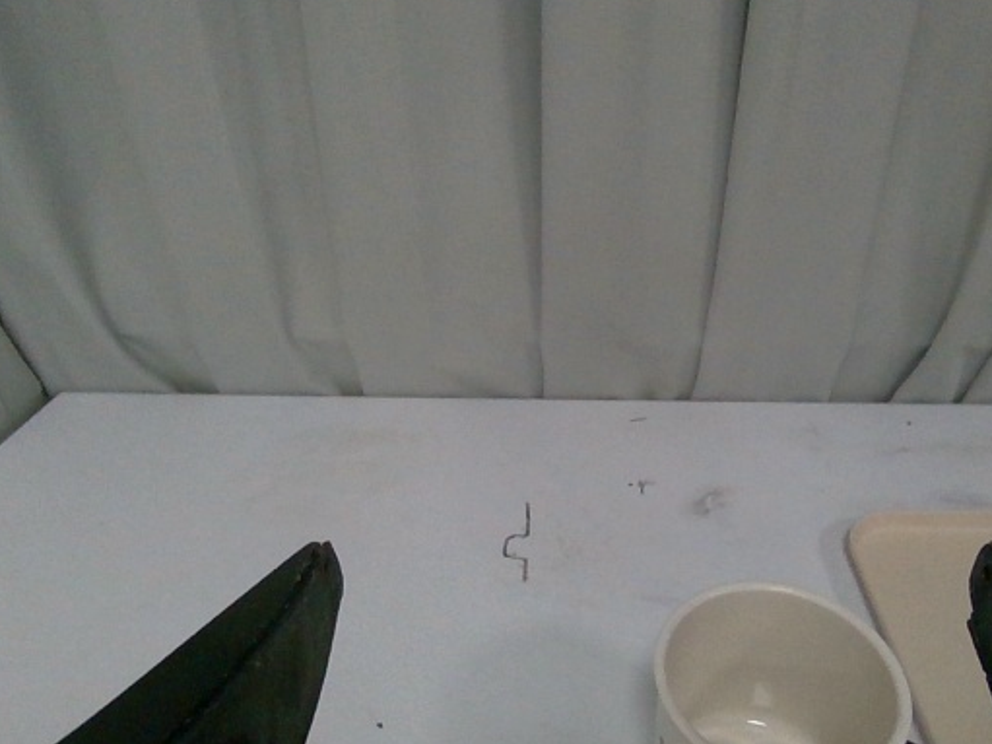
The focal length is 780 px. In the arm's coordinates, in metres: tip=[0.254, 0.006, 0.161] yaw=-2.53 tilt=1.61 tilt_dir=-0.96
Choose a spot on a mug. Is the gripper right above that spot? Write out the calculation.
Mug: pixel (785, 721)
Where the gripper would land: below the picture
Offset right in the picture ≈ 0.102 m
Offset up in the picture ≈ 0.173 m
Picture right, in the arm's axes = (cos(yaw), sin(yaw)) = (cos(-2.53), sin(-2.53)) = (-0.819, -0.574)
Picture up, in the arm's axes = (-sin(yaw), cos(yaw)) = (0.574, -0.819)
Move = offset right × picture right + offset up × picture up = 0.102 × (-0.819, -0.574) + 0.173 × (0.574, -0.819) = (0.016, -0.200) m
Target = tip + move = (0.254, 0.006) + (0.016, -0.200) = (0.270, -0.194) m
Length of the move = √(0.016² + (-0.200)²) = 0.201 m
Lined up (within 0.02 m)? 0.201 ≥ 0.02, so no
